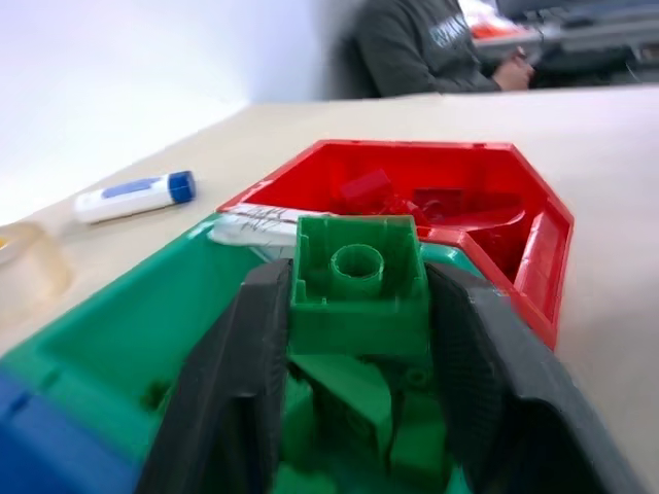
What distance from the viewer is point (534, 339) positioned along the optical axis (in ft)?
0.217

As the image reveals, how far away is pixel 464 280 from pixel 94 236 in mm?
465

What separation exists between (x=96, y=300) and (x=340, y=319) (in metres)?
0.145

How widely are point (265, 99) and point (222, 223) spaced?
70.9 cm

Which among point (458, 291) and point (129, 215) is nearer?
point (458, 291)

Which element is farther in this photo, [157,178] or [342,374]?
[157,178]

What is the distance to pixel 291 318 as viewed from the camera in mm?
89

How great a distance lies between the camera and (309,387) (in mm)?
171

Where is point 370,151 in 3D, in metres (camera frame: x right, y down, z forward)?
(0.030, -0.071, 0.295)

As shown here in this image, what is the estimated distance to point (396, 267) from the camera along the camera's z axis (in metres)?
0.106

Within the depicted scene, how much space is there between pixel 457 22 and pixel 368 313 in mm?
1152

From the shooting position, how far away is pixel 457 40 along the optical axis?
101.1 centimetres

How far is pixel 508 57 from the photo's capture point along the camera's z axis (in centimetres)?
106.8

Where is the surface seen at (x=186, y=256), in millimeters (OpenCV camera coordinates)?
(-75, 4, 216)

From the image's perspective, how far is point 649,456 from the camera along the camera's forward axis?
155 millimetres

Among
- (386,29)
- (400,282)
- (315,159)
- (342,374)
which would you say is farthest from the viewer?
(386,29)

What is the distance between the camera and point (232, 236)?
212 mm

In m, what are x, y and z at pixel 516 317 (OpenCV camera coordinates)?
(0.033, 0.012, 0.071)

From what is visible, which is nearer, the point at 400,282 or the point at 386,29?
the point at 400,282

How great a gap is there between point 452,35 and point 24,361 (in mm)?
1109

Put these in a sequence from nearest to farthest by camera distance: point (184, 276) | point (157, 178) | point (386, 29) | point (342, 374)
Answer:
point (342, 374)
point (184, 276)
point (157, 178)
point (386, 29)

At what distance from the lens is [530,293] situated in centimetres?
18.8

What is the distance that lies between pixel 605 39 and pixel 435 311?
1213 millimetres
